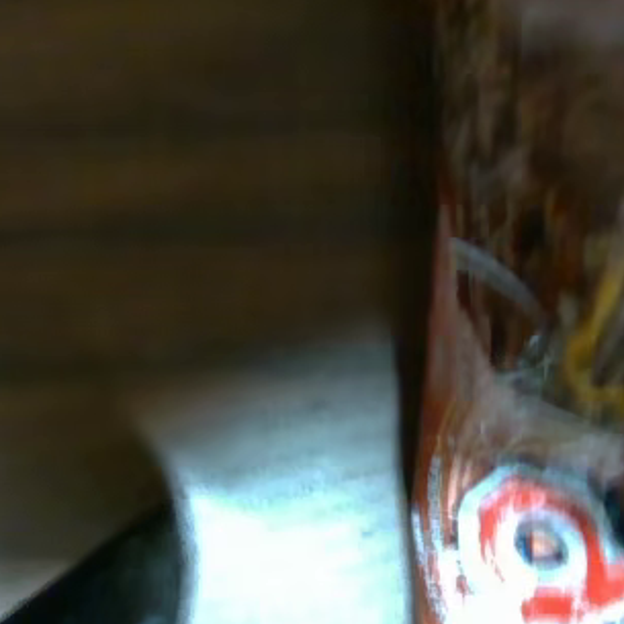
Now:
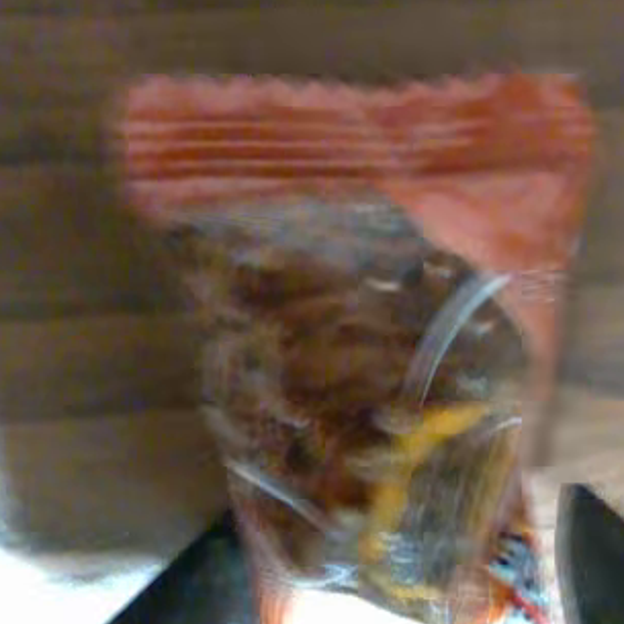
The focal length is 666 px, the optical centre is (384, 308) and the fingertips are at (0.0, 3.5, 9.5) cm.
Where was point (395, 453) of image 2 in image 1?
[622, 239]
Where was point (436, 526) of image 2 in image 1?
out of view
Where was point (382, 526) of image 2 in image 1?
[597, 314]
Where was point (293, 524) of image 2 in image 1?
[506, 307]
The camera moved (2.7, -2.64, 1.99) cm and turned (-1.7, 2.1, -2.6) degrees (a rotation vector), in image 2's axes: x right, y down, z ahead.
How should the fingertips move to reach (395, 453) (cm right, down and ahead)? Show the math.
Same point in image 1: (622, 239)
Lens distortion: small
Without the rotation = (622, 239) rotated by (1.7, -2.1, 2.6) degrees = (599, 230)
Disparity in y = 230 - 453 = -223 px
Pixels from centre = 230 - 308 = -78 px
Depth = (focal length · move down - pixels from centre · move ahead) / disparity = (666 · (-2.64) - (-78) · 1.99) / (-223) = (-1758.24 - (-155.22)) / (-223) = -1603.02 / (-223) = 7.2 cm
Right of the camera = (x - centre x) · depth / focal length = (395 - 384) · 7.2 / 666 = 0.1 cm
Down from the camera = (y - centre y) · depth / focal length = (453 - 308) · 7.2 / 666 = 1.6 cm
From the fingertips = (right, down, depth) - fingertips = (0.1, 1.6, 7.2) - (0.0, 3.5, 9.5) = (0.1, -1.9, -2.3) cm
Between the fingers? no
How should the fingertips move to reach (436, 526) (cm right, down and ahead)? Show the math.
Same point in image 1: out of view, so can't triangulate
Depth by eye ≈ 8.4 cm
Right of the camera = (x - centre x) · depth / focal length = (436 - 384) · 8.4 / 666 = 0.7 cm
Down from the camera = (y - centre y) · depth / focal length = (526 - 308) · 8.4 / 666 = 2.7 cm
From the fingertips = (right, down, depth) - fingertips = (0.7, 2.7, 8.4) - (0.0, 3.5, 9.5) = (0.7, -0.8, -1.1) cm
Between the fingers? maybe
